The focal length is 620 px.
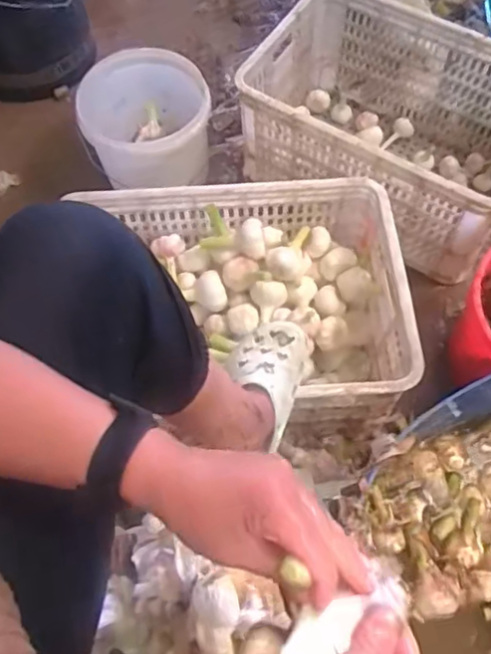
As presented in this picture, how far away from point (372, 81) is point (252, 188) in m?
0.55

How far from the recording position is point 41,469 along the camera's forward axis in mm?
389

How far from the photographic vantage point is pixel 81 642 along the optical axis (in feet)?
1.49

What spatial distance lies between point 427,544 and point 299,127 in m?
0.69

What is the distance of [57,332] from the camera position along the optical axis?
1.611ft

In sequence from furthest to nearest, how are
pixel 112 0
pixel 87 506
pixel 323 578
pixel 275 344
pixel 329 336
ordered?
pixel 112 0
pixel 329 336
pixel 275 344
pixel 87 506
pixel 323 578

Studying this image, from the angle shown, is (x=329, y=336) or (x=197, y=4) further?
(x=197, y=4)

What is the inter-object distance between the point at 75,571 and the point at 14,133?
122.6 cm

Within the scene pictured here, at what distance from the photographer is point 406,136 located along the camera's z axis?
1352 mm

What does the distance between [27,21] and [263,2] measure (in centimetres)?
68.0

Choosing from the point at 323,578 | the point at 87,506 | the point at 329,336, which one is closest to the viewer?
the point at 323,578

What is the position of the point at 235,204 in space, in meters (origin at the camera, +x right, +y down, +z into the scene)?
(-0.016, -0.204, 1.010)

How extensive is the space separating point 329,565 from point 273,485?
55 millimetres

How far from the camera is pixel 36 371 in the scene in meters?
0.40

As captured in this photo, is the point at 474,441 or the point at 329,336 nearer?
the point at 474,441

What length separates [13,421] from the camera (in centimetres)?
38.3

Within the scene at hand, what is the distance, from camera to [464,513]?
0.83 metres

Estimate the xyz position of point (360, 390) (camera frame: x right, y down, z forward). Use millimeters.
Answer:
(155, 85, 842)

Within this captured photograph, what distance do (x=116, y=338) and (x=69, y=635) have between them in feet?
0.69

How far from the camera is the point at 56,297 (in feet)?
1.60

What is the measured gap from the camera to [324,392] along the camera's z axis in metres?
0.85

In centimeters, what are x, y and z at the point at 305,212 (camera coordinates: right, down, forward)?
(10.2, -19.7, 104.0)

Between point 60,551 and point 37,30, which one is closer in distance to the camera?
point 60,551
